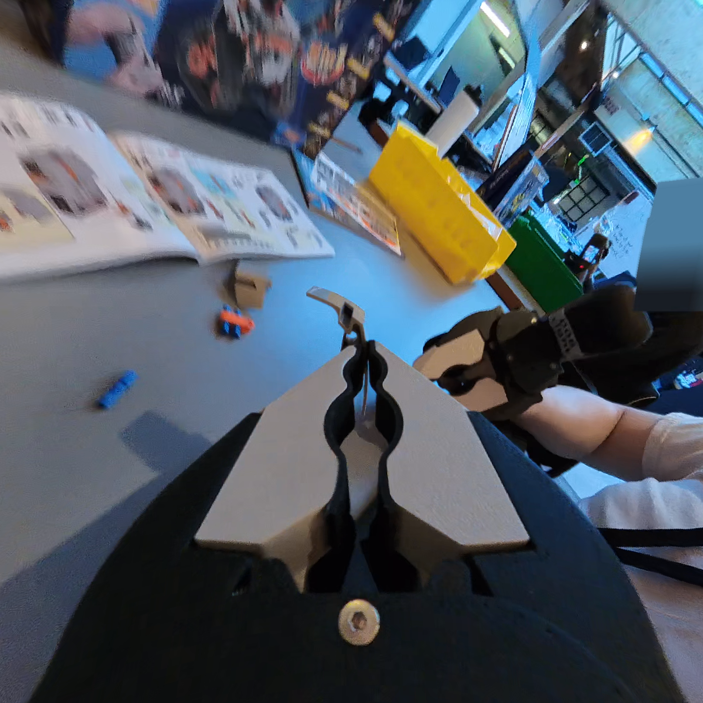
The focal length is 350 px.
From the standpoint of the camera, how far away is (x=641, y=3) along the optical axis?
479.8cm

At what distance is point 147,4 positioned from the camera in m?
0.310

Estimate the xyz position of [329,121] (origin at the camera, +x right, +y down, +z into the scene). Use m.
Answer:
(-0.028, -0.313, 0.513)

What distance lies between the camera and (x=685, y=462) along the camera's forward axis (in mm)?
355

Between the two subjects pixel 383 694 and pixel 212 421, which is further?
pixel 212 421

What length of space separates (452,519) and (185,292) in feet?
0.798

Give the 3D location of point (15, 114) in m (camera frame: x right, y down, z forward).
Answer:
(-0.201, -0.141, 0.236)

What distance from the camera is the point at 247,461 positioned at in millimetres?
81

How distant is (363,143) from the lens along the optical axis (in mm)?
840

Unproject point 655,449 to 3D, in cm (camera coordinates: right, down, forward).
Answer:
(36.2, 11.7, 39.0)

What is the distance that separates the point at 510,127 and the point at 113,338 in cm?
145.1

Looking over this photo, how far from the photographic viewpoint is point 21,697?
0.362ft

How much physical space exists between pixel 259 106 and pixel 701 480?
60.8 centimetres

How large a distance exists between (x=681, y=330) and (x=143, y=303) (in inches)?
50.98

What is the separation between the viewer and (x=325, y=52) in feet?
1.393

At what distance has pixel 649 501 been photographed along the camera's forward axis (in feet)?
0.974

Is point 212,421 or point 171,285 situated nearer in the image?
point 212,421

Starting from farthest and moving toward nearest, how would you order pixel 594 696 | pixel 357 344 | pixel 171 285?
1. pixel 171 285
2. pixel 357 344
3. pixel 594 696

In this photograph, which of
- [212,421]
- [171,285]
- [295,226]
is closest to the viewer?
[212,421]

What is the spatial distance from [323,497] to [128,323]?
0.194 metres

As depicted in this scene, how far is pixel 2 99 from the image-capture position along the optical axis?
23.6 centimetres

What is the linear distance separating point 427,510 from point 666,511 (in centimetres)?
35.9

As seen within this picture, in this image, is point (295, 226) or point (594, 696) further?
point (295, 226)
